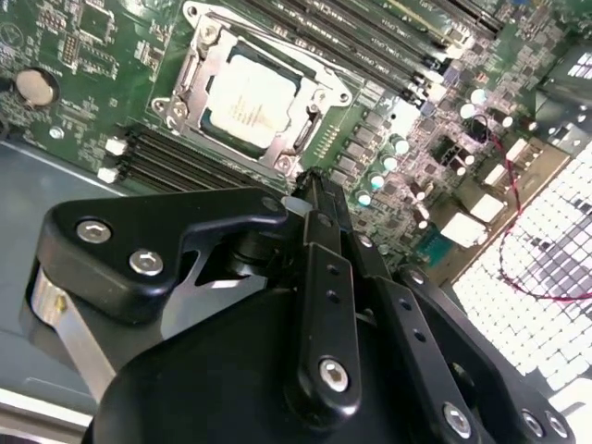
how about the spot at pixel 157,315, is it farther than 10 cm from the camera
no
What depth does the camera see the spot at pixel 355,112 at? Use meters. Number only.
0.219
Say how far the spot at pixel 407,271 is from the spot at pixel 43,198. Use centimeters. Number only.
20.1
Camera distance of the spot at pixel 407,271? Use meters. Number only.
0.120
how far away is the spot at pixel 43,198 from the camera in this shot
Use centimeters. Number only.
20.6
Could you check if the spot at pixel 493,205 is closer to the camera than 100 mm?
no
